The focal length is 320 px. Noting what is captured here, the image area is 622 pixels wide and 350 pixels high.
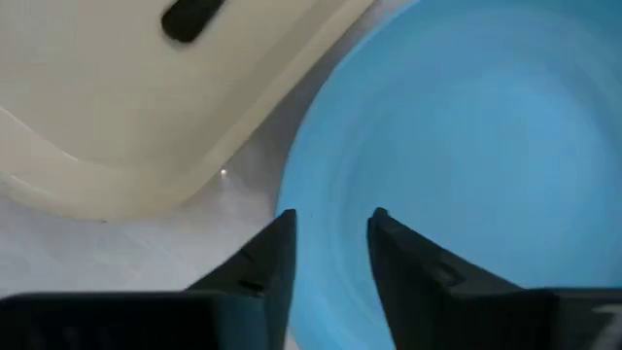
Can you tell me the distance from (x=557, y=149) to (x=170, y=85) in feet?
0.722

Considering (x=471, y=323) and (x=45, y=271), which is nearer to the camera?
(x=471, y=323)

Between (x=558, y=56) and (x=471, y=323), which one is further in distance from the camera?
(x=558, y=56)

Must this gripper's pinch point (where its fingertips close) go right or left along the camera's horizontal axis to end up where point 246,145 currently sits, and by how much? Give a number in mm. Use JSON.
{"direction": "left", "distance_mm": 42}

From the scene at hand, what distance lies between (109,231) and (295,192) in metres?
0.102

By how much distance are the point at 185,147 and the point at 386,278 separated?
0.376ft

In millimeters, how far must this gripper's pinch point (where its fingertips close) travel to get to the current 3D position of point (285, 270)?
36

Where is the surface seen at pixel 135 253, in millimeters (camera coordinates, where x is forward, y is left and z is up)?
(169, 93, -43)

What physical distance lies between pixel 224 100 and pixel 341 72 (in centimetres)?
5.8

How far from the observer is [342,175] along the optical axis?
16.2 centimetres

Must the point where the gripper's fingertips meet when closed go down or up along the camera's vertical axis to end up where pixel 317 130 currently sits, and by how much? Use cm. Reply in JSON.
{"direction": "up", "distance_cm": 3.7}

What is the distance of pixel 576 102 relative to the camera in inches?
7.21

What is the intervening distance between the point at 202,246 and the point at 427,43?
154mm

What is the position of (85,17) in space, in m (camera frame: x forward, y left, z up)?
(0.139, 0.100, 0.069)

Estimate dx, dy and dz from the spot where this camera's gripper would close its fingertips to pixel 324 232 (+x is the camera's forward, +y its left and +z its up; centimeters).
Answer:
(5.6, 0.3, -1.2)

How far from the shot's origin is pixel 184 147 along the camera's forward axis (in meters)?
0.155

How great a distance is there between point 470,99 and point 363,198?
0.263 ft

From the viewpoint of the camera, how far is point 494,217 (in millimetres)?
190

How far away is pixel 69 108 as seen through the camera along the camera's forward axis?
0.480 feet

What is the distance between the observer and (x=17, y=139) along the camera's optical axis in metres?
0.144

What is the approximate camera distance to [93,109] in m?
0.148

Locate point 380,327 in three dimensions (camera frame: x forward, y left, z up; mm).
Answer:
(187, -42, -91)

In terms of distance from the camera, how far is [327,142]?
146 millimetres

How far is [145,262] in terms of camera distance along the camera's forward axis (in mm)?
170

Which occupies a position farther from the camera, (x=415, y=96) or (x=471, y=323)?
(x=415, y=96)
